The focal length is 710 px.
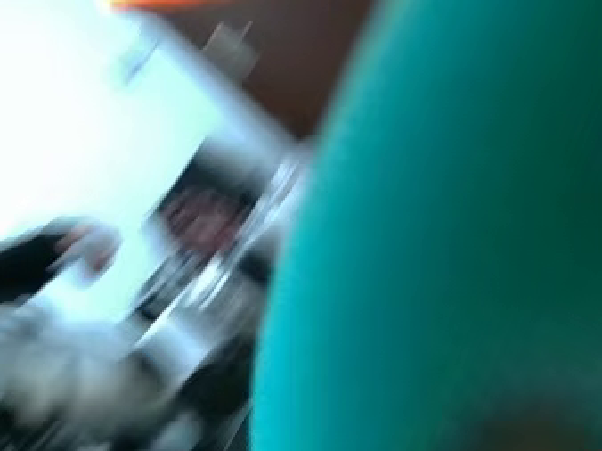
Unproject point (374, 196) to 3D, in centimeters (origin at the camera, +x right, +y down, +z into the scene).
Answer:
(0.5, -0.2, 4.9)

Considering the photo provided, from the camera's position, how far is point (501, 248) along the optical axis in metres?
0.048

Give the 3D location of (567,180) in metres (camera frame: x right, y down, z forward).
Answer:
(0.018, -0.003, 0.047)

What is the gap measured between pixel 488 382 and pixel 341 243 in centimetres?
1.5

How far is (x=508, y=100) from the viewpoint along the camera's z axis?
0.047 metres

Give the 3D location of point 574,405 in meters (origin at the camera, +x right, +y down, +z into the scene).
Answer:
(0.020, 0.013, 0.051)

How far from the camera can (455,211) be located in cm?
4.8

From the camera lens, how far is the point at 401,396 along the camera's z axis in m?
0.050

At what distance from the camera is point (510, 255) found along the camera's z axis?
48 mm

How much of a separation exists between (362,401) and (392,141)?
1.9cm

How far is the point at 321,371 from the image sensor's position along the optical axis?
0.052 m

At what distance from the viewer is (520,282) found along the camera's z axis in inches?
1.88

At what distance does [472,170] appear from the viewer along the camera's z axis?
0.048 meters

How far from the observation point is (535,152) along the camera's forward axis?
4.7 cm

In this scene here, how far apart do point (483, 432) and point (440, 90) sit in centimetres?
2.5
